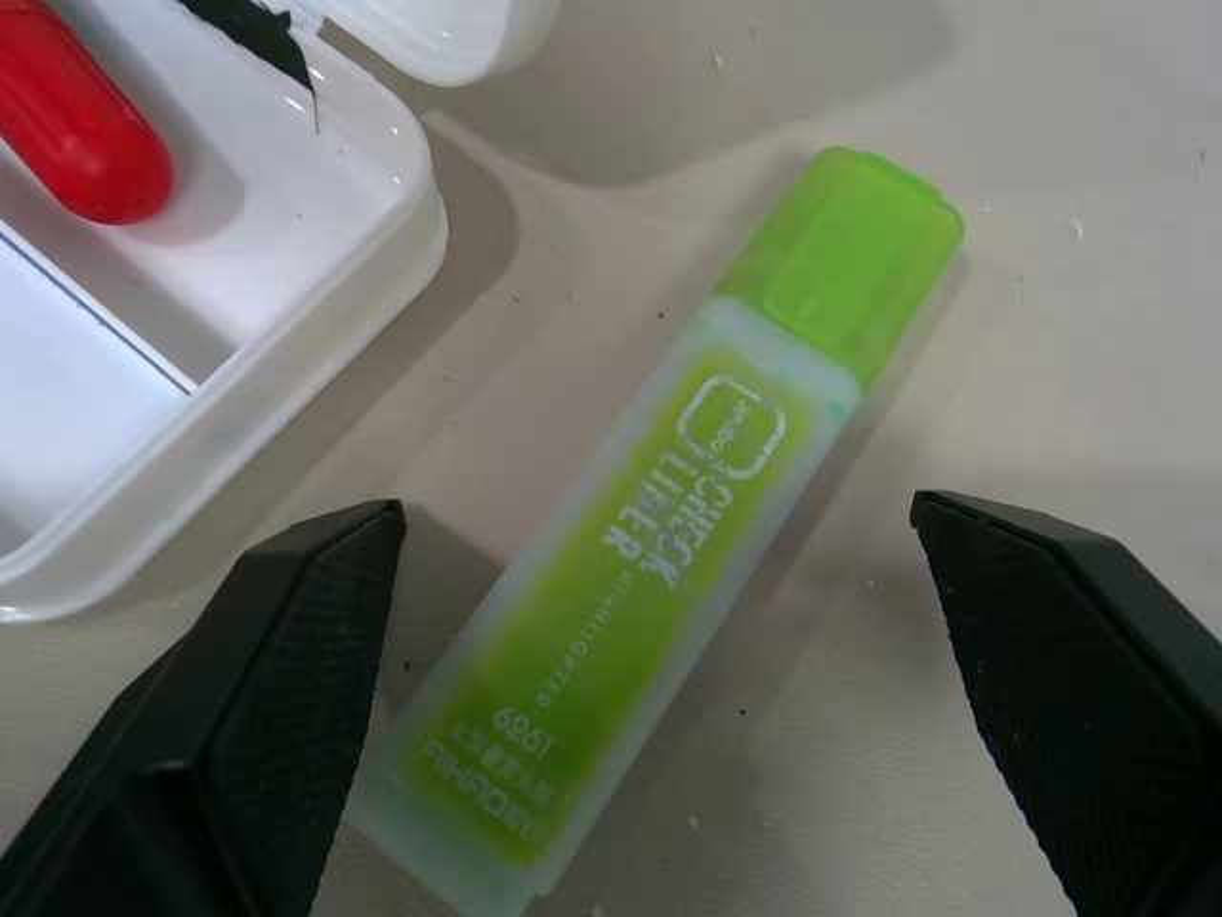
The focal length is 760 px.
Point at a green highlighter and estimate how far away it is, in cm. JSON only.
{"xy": [680, 518], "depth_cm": 8.9}
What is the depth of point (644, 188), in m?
0.120
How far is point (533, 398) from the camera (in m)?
0.108
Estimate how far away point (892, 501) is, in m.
0.106
